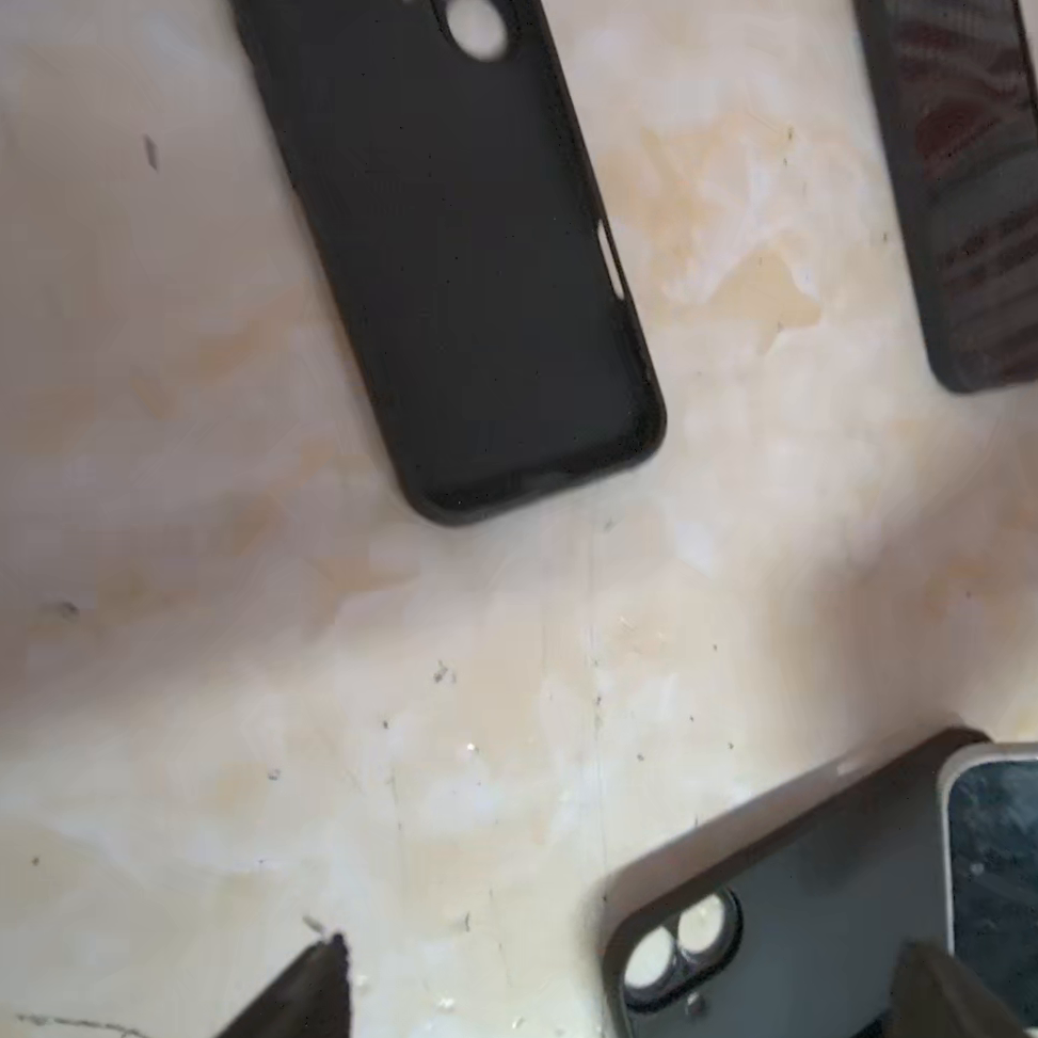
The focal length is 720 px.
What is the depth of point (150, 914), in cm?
14.9
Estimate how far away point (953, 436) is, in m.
0.26
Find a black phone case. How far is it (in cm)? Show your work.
Position in the image: (433, 153)
Edge pixels: (315, 240), (585, 155)
Size in pixels = sqrt((585 - 315)**2 + (240 - 155)**2) = 283 px
Physical size ~ 7.7 cm
Distance from the camera = focal length * physical size / size in pixels = 720 * 7.7 / 283 = 19.6 cm
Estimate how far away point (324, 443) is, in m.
0.17
